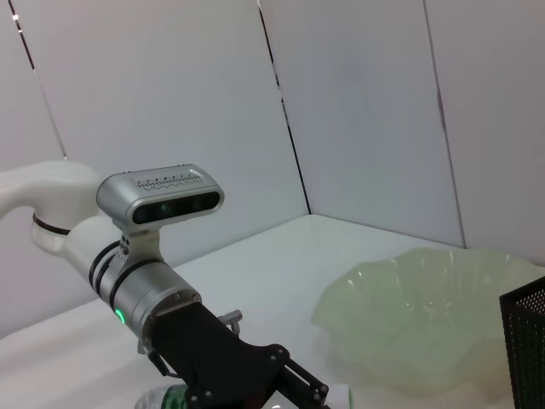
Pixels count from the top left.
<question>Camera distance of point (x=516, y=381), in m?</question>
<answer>About 0.350 meters.</answer>
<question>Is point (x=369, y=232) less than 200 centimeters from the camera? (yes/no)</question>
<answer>Yes.</answer>
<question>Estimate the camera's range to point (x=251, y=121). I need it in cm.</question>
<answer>About 96.1 centimeters.</answer>
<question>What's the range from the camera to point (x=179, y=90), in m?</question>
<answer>About 0.895 meters.</answer>
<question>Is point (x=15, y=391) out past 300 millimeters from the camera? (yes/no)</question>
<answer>Yes.</answer>
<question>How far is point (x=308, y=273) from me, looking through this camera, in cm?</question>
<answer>About 75.0 centimeters.</answer>
